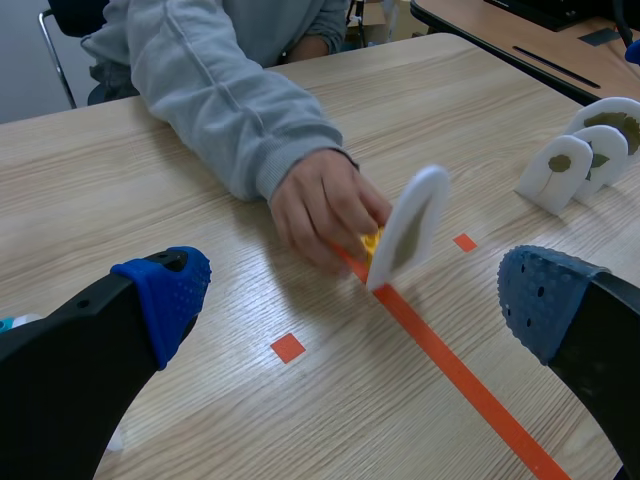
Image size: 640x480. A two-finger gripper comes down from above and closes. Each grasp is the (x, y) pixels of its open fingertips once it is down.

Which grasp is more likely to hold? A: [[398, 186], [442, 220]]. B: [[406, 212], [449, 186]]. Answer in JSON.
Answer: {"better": "A", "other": "finger_hits_object"}

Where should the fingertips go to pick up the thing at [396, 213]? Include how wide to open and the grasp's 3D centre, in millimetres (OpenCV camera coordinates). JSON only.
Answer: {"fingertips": [[379, 223], [457, 189]], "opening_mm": 79, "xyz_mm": [70, -31, 283]}

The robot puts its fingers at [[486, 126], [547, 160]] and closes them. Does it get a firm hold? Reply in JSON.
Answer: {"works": false, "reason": "finger_hits_object"}

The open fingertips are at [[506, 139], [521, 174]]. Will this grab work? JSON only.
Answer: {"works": false, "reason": "misses"}

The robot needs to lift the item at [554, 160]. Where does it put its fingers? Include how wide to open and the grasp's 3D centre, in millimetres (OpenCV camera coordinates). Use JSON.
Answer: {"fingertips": [[531, 146], [595, 184]], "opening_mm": 77, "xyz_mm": [258, -91, 423]}

